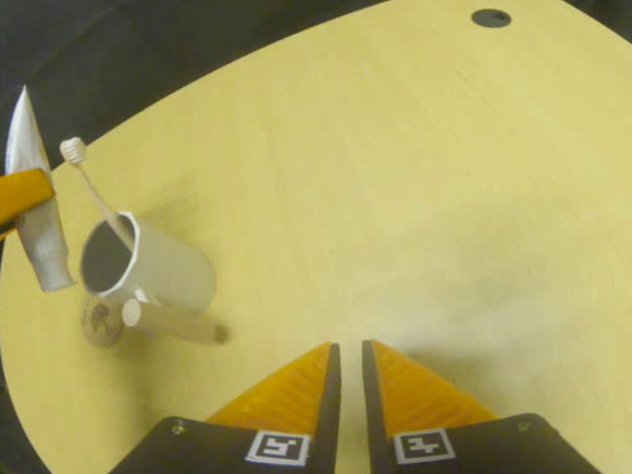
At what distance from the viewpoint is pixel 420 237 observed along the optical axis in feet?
0.883

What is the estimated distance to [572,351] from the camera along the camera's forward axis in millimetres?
191

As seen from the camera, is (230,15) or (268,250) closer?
(268,250)

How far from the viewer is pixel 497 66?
313 mm

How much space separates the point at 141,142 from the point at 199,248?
260mm

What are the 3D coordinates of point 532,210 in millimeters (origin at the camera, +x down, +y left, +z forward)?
(-21, -169, 244)

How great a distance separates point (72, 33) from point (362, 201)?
630mm

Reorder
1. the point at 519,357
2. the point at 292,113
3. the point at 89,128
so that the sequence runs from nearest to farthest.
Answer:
the point at 519,357 < the point at 292,113 < the point at 89,128

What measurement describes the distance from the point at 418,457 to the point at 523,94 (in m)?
0.361

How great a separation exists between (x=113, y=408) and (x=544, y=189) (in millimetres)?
488

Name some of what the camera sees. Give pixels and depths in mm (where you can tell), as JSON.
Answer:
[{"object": "toothbrush", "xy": [74, 150], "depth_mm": 194}, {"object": "white cup", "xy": [159, 274], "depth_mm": 248}, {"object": "wooden handle", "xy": [177, 320], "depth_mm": 239}, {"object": "tube", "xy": [33, 214]}]

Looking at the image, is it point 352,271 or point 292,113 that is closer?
point 352,271

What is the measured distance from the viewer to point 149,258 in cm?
23.8

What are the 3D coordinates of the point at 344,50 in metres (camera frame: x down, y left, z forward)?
(-0.278, -0.034, 0.414)

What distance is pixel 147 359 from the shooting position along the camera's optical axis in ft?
1.026

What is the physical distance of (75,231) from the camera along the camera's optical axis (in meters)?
0.438

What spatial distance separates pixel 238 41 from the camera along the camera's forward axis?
1.743 feet

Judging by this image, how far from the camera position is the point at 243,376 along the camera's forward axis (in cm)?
27.0
